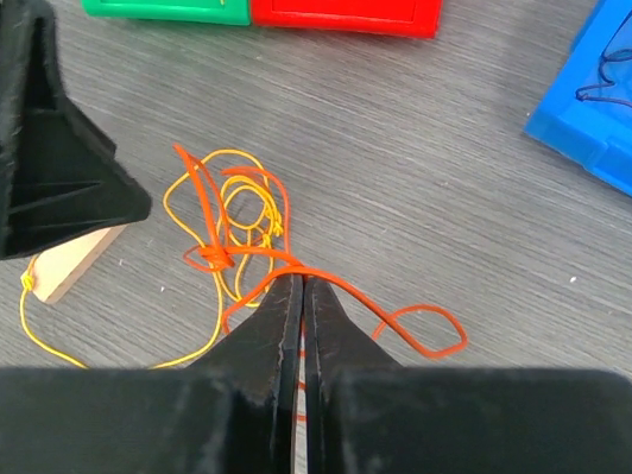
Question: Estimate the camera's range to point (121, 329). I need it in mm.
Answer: It's about 324 millimeters away.

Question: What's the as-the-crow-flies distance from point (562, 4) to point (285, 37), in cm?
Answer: roughly 19.0 centimeters

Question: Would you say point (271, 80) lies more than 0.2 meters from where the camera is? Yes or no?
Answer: Yes

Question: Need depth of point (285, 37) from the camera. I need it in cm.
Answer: Estimated at 36.0 centimeters.

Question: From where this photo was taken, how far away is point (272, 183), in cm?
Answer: It's about 33.5 centimeters away.

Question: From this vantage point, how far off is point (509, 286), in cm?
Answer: Close to 30.4 centimeters.

